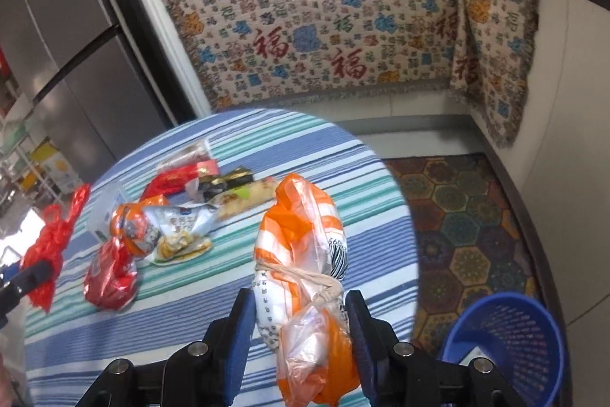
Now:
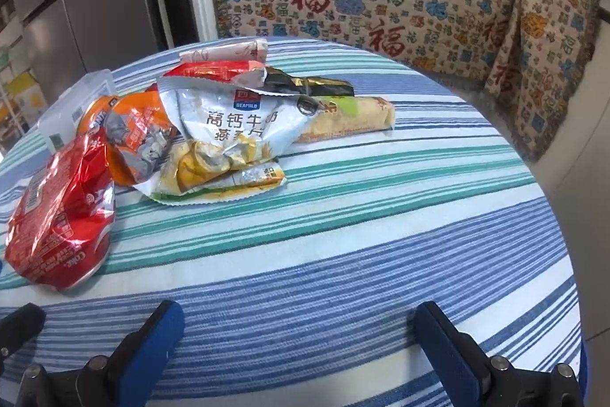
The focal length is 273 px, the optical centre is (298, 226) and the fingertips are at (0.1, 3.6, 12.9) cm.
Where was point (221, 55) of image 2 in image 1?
[180, 163]
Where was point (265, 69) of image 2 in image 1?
[198, 177]
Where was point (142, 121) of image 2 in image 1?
[143, 221]
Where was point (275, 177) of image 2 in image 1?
[205, 246]
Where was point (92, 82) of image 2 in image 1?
[111, 191]
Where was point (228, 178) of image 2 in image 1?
[184, 250]
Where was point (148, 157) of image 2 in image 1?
[149, 240]
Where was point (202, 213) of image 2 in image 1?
[175, 268]
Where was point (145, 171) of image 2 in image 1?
[149, 248]
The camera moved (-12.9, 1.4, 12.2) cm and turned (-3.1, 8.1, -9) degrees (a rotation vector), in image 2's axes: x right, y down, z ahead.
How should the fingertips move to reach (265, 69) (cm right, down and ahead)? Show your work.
In image 1: (198, 177)
Lens distortion: too large to triangulate
Depth by eye ≈ 16.4 cm
Right of the camera ≈ -2.3 cm
Down from the camera ≈ -10.8 cm
Offset = (right, down, depth) - fingertips = (-2.3, -10.8, 16.4) - (0.1, 3.6, 12.9) = (-2.4, -14.4, 3.5) cm
If I closed now, would that point be between the fingertips? no
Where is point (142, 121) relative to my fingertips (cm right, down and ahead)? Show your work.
In image 1: (143, 221)
Lens distortion: too large to triangulate
Depth by eye ≈ 14.0 cm
Right of the camera ≈ -9.7 cm
Down from the camera ≈ -6.5 cm
Offset = (right, down, depth) - fingertips = (-9.7, -6.5, 14.0) - (0.1, 3.6, 12.9) = (-9.8, -10.1, 1.1) cm
If I closed now, would that point be between the fingertips? no
